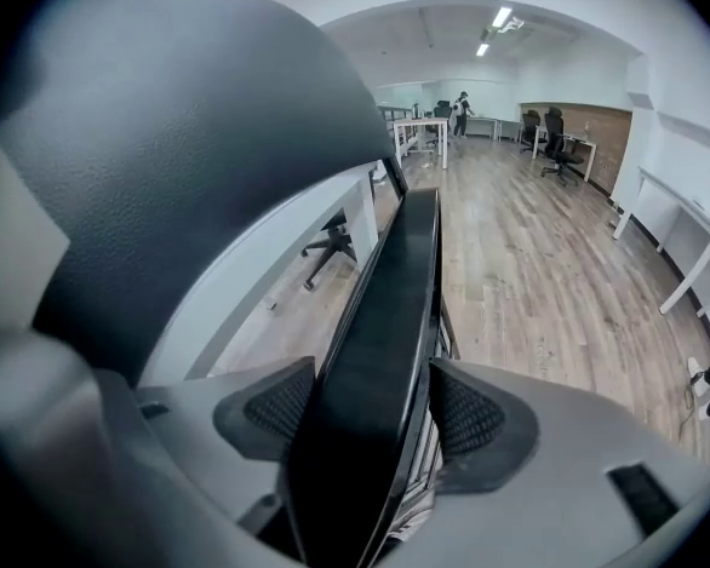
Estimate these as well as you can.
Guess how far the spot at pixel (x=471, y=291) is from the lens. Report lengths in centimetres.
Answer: about 91.1 centimetres
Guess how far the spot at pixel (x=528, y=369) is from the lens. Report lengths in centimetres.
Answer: about 56.3 centimetres
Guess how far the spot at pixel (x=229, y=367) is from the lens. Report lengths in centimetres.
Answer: about 94.9 centimetres
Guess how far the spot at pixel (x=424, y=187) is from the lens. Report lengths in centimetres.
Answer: about 197.8 centimetres
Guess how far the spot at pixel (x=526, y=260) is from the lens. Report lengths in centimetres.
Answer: about 92.9 centimetres
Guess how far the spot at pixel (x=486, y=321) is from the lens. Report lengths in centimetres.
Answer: about 77.4 centimetres
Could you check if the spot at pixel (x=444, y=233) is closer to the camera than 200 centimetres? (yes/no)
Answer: yes
